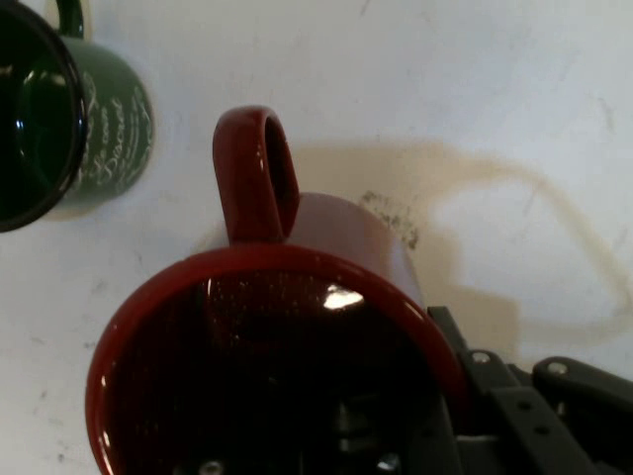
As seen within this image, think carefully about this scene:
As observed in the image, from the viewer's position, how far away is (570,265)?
275 mm

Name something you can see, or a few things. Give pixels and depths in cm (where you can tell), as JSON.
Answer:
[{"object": "red mug", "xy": [297, 327]}, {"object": "green mug", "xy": [95, 138], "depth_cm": 24.0}]

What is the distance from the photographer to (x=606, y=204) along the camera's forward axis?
270 mm

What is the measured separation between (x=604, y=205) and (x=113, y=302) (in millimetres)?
245

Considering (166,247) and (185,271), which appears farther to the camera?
(166,247)

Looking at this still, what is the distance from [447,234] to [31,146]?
0.702 feet

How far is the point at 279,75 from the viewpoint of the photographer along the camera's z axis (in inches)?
11.32

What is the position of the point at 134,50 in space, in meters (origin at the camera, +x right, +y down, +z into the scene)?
(-0.091, -0.092, 0.299)

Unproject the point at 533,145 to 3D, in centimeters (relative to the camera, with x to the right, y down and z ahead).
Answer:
(9.8, -4.1, 27.2)

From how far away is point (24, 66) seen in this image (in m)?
0.293

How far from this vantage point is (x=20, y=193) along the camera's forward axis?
290 millimetres

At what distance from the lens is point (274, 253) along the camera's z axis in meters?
0.118

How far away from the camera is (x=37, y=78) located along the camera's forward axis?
0.987 ft

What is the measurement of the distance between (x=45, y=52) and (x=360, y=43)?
0.150 meters

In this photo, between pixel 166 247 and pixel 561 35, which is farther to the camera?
pixel 166 247

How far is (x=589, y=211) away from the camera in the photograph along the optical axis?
27.1 cm

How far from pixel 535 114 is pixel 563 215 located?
0.047 metres

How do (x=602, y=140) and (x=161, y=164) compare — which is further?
(x=161, y=164)
